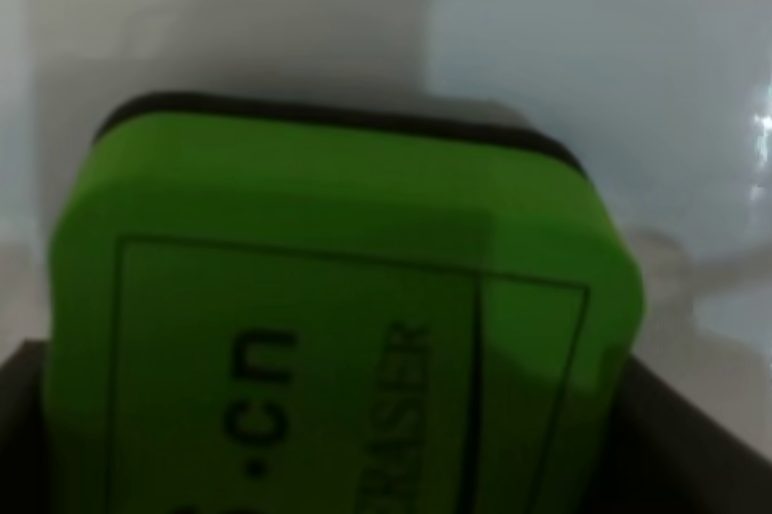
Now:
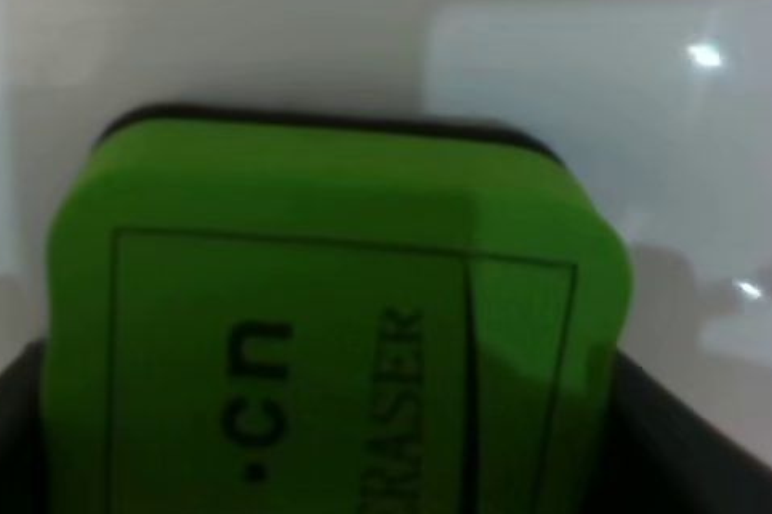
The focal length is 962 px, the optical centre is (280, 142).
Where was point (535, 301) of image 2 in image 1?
moved
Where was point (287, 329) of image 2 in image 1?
moved
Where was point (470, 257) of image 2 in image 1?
moved
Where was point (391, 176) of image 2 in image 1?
moved
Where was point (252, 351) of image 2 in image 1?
moved
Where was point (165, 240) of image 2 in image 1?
moved
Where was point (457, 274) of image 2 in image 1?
moved
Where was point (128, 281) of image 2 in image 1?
moved
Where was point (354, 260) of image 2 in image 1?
moved
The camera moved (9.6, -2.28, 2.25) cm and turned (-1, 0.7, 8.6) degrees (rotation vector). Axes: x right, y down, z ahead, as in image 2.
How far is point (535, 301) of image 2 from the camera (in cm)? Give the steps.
Match in image 1: it moved, so can't triangulate
Estimated depth ≈ 9.3 cm
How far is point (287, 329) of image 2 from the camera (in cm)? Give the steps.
Match in image 1: it moved, so can't triangulate
Estimated depth ≈ 9.4 cm
